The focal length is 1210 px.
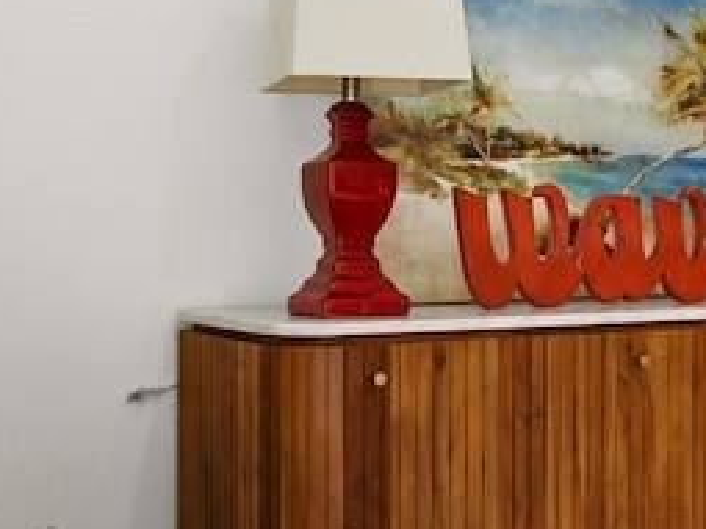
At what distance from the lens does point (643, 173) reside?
242cm

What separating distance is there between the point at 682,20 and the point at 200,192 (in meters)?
1.10

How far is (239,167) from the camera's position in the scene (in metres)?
2.10

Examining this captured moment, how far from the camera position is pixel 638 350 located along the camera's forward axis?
1880 millimetres

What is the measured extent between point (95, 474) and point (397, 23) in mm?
864

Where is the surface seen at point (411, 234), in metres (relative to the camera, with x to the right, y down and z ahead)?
(0.11, -0.05, 2.17)

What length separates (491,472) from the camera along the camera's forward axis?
1773mm

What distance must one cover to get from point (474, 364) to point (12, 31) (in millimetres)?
862

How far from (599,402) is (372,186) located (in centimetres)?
49

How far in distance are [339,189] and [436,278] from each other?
0.45 metres

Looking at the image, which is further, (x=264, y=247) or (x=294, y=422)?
(x=264, y=247)

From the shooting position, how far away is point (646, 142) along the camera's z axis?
242 centimetres

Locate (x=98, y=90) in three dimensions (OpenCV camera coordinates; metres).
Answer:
(-0.39, -0.27, 1.99)

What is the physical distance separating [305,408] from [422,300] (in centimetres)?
55

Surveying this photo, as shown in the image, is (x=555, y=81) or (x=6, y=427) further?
(x=555, y=81)

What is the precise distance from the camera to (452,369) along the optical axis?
1741mm

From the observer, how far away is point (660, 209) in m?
2.05

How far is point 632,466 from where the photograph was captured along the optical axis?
6.16 feet

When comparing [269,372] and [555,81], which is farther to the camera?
[555,81]

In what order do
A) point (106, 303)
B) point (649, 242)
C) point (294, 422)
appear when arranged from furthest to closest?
1. point (649, 242)
2. point (106, 303)
3. point (294, 422)

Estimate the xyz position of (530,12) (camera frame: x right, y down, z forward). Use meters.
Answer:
(0.34, -0.49, 2.30)

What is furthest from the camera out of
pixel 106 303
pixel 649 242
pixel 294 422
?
pixel 649 242

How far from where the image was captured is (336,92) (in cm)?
205
